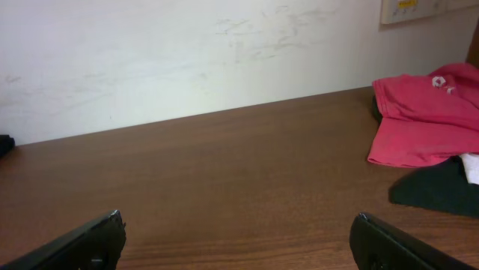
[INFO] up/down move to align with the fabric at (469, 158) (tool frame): 86 millimetres down.
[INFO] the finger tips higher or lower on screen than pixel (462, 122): Lower.
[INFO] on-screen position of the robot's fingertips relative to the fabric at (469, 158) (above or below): Below.
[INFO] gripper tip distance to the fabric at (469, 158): 367 millimetres.
